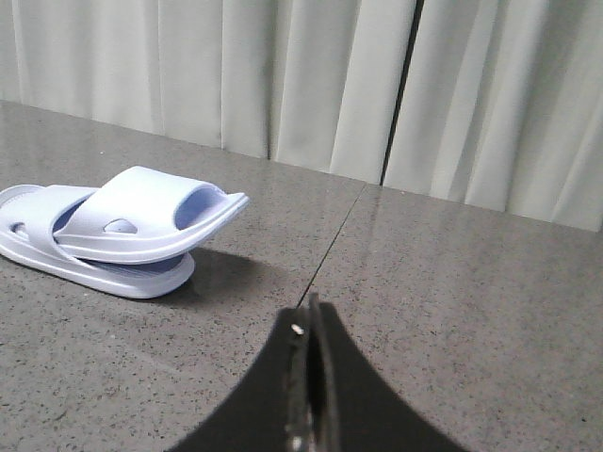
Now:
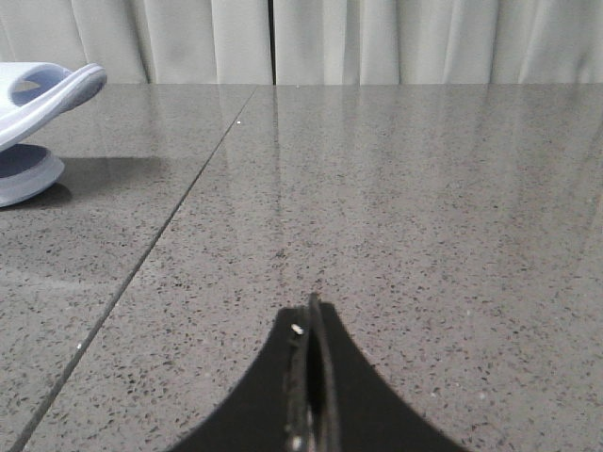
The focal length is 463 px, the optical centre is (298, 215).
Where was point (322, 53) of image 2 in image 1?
[434, 166]
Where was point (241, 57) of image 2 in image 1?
[356, 155]
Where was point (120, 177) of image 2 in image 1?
[237, 282]
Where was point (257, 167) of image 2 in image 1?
[356, 298]
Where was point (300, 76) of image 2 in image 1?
[407, 182]
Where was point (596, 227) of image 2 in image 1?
out of view
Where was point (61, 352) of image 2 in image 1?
out of view
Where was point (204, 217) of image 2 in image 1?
hidden
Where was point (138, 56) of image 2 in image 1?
[265, 135]
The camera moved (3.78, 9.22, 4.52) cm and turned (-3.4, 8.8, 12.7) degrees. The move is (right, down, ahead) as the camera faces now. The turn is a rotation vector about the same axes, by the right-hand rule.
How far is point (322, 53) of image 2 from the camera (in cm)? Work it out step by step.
Same point in image 1: (434, 166)
Lens distortion: small
Corrected for the turn = (434, 166) rotated by (3.4, -8.8, -12.7) degrees = (344, 120)
Parallax in y = 120 − 53 = 67 px
Pixels from centre = 120 − 215 = -95 px
Depth = (focal length × move down − pixels from centre × move ahead) / parallax = (463 × 9.22 − (-95) × 4.52) / 67 = (4268.86 − (-429.4)) / 67 = 4698.26 / 67 = 70.1 cm
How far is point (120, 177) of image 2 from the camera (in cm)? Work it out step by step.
Same point in image 1: (237, 282)
Lens distortion: small
Corrected for the turn = (237, 282) rotated by (3.4, -8.8, -12.7) degrees = (178, 276)
Parallax in y = 276 − 177 = 99 px
Pixels from centre = 276 − 215 = 61 px
Depth = (focal length × move down − pixels from centre × move ahead) / parallax = (463 × 9.22 − 61 × 4.52) / 99 = (4268.86 − 275.72) / 99 = 3993.14 / 99 = 40.3 cm
